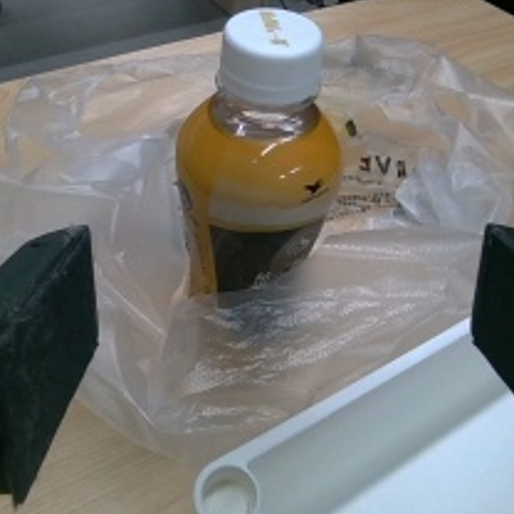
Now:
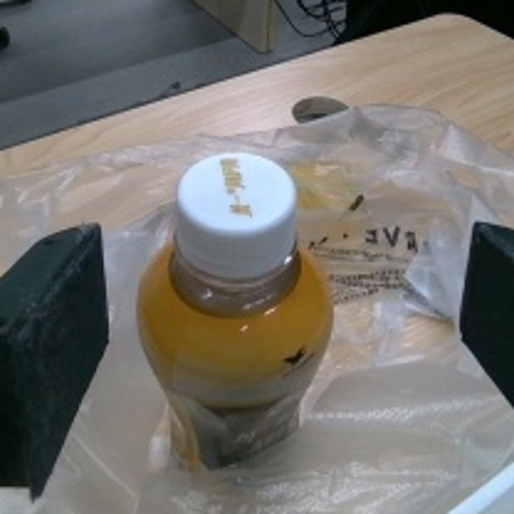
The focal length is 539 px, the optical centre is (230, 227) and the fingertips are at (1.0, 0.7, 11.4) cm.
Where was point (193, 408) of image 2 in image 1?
[220, 238]
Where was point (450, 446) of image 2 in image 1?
[440, 273]
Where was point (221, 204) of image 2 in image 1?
[263, 38]
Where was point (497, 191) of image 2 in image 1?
[482, 117]
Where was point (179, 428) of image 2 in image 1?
[200, 276]
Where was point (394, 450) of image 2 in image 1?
[391, 278]
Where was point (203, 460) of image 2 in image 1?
[226, 289]
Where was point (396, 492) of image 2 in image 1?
[392, 310]
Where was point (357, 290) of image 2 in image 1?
[351, 208]
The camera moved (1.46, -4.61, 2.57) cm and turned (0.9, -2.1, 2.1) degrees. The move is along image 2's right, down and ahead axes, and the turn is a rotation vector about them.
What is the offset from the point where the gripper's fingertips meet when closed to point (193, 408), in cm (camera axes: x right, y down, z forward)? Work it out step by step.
Match in image 1: (220, 238)
Lens distortion: small
Without the rotation = (220, 238) rotated by (-0.9, 2.1, -2.1) degrees = (240, 246)
Parallax in y = 246 - 408 = -162 px
Pixels from centre = 246 - 227 = 19 px
Depth = (focal length · move down - pixels from centre · move ahead) / parallax = (539 · (-4.61) - 19 · 2.57) / (-162) = (-2484.79 - 48.83) / (-162) = -2533.62 / (-162) = 15.6 cm
Right of the camera = (x - centre x) · depth / focal length = (193 - 230) · 15.6 / 539 = -1.1 cm
Down from the camera = (y - centre y) · depth / focal length = (408 - 227) · 15.6 / 539 = 5.2 cm
Offset = (right, down, depth) - fingertips = (-1.1, 5.2, 15.6) - (1.0, 0.7, 11.4) = (-2.1, 4.5, 4.2) cm
Between the fingers? no
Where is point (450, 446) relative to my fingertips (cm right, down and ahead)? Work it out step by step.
Match in image 1: (440, 273)
Lens distortion: small
Without the rotation = (440, 273) rotated by (-0.9, 2.1, -2.1) degrees = (465, 274)
Parallax in y = 274 - 446 = -172 px
Pixels from centre = 274 - 227 = 47 px
Depth = (focal length · move down - pixels from centre · move ahead) / parallax = (539 · (-4.61) - 47 · 2.57) / (-172) = (-2484.79 - 120.79) / (-172) = -2605.58 / (-172) = 15.1 cm
Right of the camera = (x - centre x) · depth / focal length = (450 - 230) · 15.1 / 539 = 6.2 cm
Down from the camera = (y - centre y) · depth / focal length = (446 - 227) · 15.1 / 539 = 6.1 cm
Offset = (right, down, depth) - fingertips = (6.2, 6.1, 15.1) - (1.0, 0.7, 11.4) = (5.2, 5.4, 3.7) cm
Between the fingers? no
